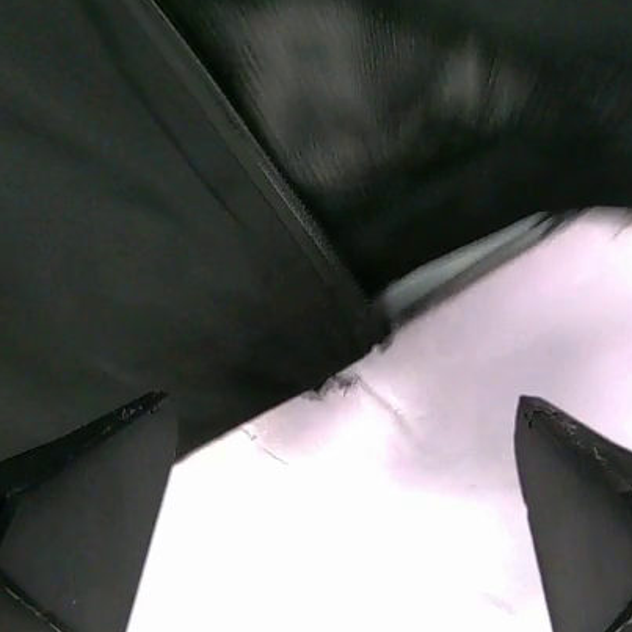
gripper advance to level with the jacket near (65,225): 6.2 centimetres
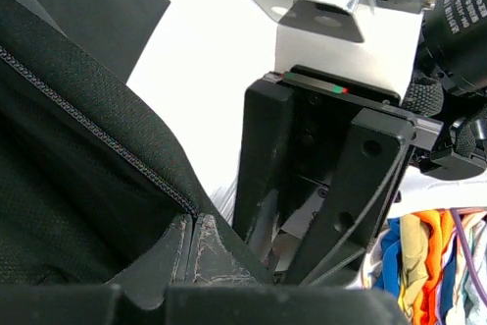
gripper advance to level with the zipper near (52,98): 2.7 centimetres
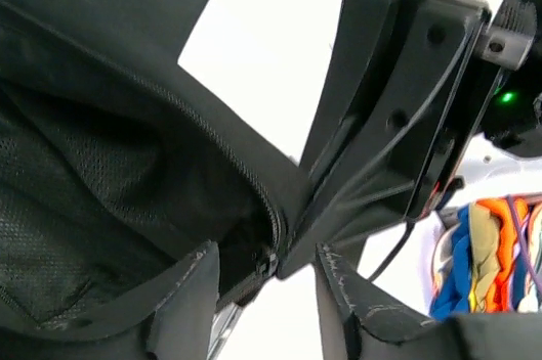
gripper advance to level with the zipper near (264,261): 0.5 centimetres
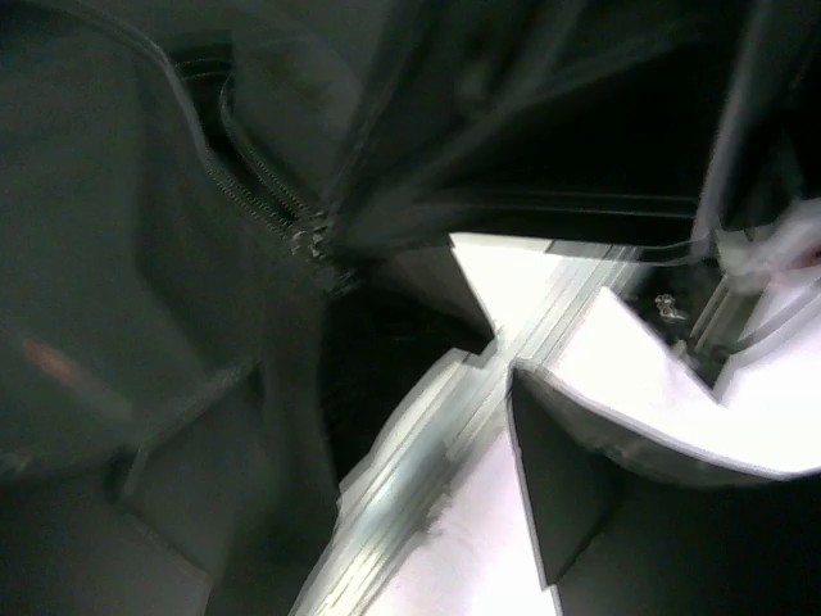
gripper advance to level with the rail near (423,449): 5.9 centimetres
